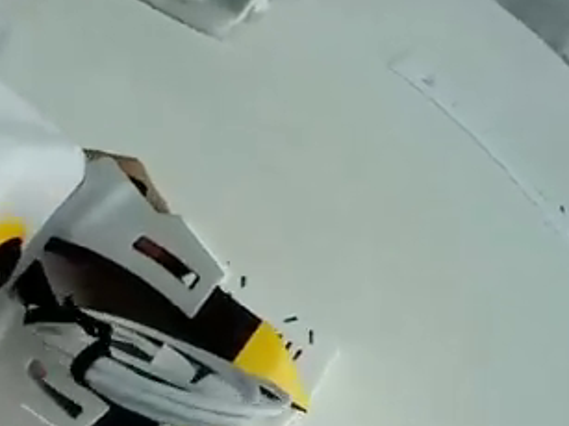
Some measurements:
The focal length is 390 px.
Please compare the white desk @ 471,238 and the point at 299,10 and say which is nearer to the camera.
the white desk @ 471,238
How far from the camera would you say the point at 145,80 is (mm)?
296 mm
For this image, is the camera closer to the point at 43,150 or not, when compared with the point at 86,423? Answer yes or no.
yes
Can you tell me whether the point at 377,39 or the point at 354,87 is closer to the camera?
the point at 354,87
I need the actual distance from the point at 380,212 to the white desk @ 471,238, not the on-screen one. (in mm)
88 mm
What's the camera depth reading for the point at 380,212 (mm)?
281 mm
How much is the distance from the point at 145,80 to the point at 377,39 (mm)?
269 mm
